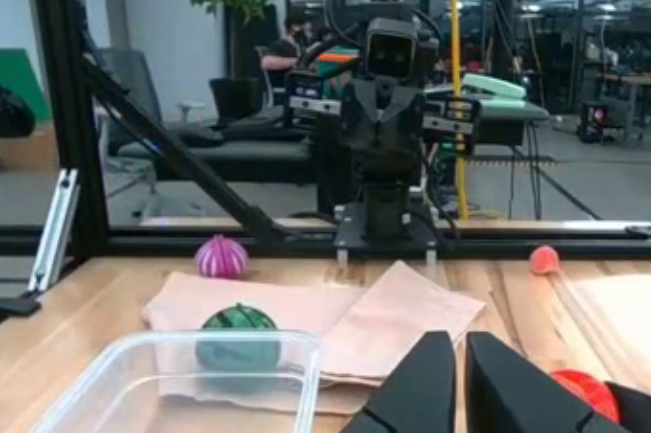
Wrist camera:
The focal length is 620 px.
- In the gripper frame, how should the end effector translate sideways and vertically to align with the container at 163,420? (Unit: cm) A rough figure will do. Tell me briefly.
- It's 18 cm to the left and 21 cm down.
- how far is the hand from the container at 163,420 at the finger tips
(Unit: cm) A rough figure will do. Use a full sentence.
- Distance from the claw tips to the container at 163,420 is estimated at 38 cm.
